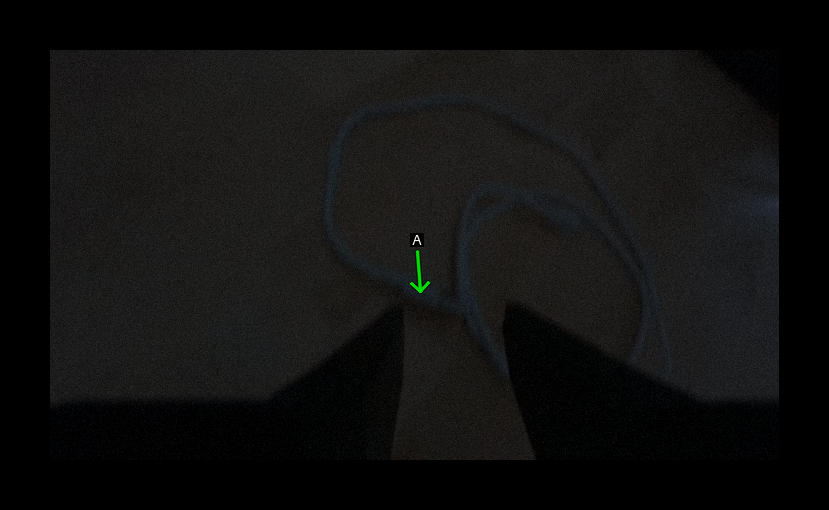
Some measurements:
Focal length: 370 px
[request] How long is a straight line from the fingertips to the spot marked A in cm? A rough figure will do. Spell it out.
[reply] Four centimetres.
